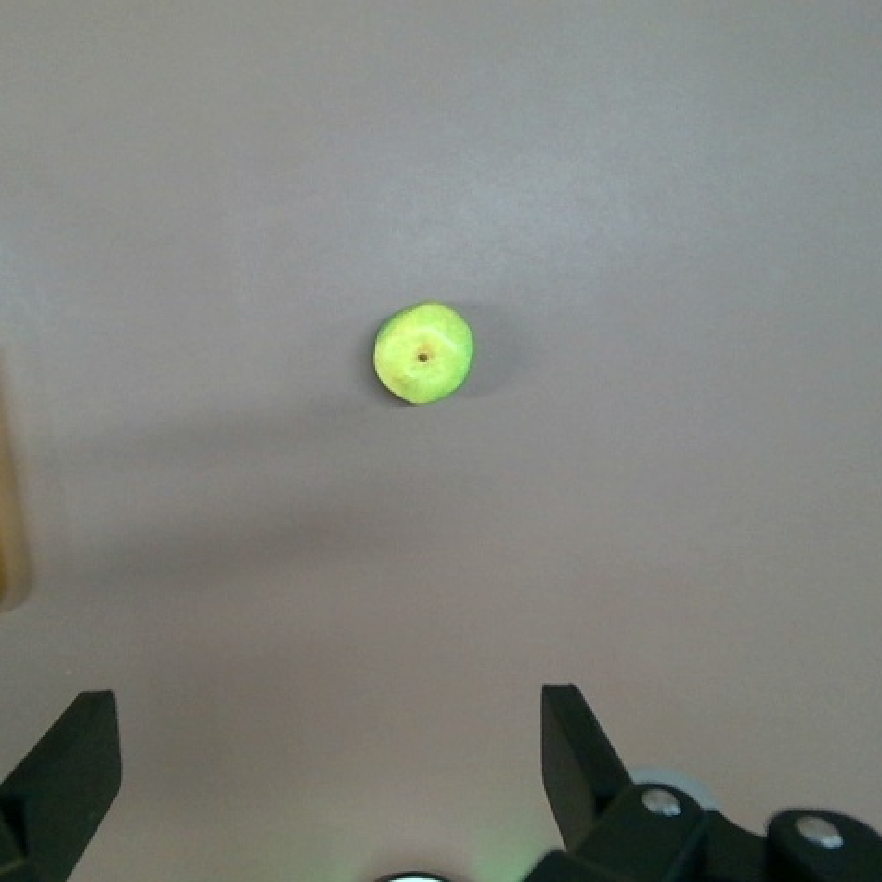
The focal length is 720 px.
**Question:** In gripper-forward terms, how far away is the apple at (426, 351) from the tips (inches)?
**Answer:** 15.2 inches

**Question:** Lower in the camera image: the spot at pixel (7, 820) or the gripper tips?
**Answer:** The spot at pixel (7, 820)

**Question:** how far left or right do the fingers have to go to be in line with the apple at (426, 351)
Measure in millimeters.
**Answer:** Right by 50 millimeters

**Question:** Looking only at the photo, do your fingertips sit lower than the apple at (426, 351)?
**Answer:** Yes

